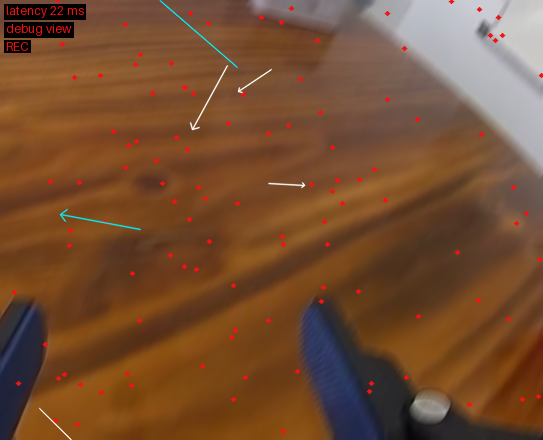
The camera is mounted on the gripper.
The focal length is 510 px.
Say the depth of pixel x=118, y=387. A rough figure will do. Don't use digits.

Eighteen centimetres

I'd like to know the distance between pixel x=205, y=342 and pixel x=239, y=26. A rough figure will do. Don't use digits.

Thirty-two centimetres

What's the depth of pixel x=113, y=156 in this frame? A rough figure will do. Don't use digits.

Twenty-six centimetres

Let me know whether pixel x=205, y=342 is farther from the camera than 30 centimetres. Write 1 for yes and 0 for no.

0

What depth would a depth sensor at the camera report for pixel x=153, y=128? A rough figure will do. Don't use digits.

Twenty-nine centimetres

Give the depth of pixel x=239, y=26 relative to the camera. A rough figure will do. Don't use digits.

Forty-four centimetres

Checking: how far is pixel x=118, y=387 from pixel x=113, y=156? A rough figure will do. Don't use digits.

Thirteen centimetres

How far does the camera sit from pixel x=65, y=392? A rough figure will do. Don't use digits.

Seventeen centimetres

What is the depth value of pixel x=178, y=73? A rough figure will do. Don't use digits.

Thirty-four centimetres

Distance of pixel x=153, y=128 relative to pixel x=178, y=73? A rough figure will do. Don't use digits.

Seven centimetres

